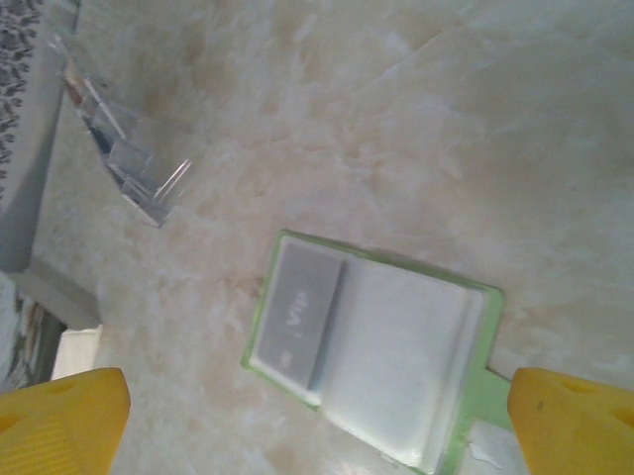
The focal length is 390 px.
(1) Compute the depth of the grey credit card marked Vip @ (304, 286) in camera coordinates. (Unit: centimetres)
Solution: 25.8 centimetres.
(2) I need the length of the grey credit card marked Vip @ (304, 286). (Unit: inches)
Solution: 3.5 inches.
